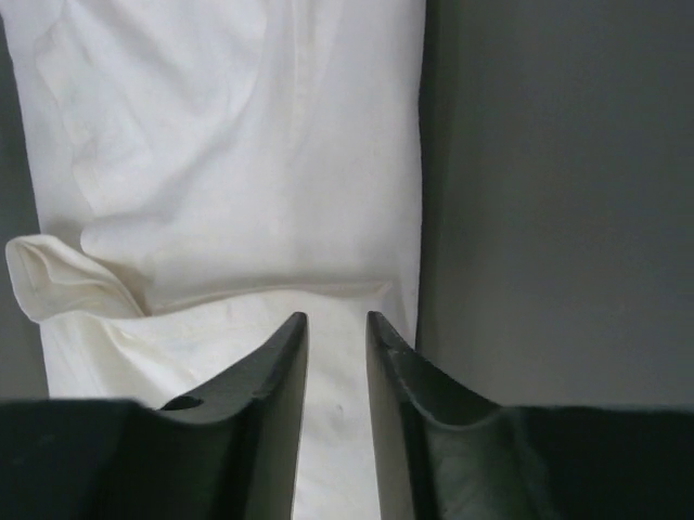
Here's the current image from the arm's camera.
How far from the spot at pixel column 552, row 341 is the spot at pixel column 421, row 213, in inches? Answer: roughly 2.9 inches
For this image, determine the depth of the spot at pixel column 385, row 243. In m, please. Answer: 0.179 meters or so.
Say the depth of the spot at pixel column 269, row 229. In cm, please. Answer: Estimated at 19.7 centimeters.
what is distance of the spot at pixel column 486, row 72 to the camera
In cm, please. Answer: 16.0 centimeters or so.
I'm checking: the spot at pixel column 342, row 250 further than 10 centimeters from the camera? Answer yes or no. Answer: yes
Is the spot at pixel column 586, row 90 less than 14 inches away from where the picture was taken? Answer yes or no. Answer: yes
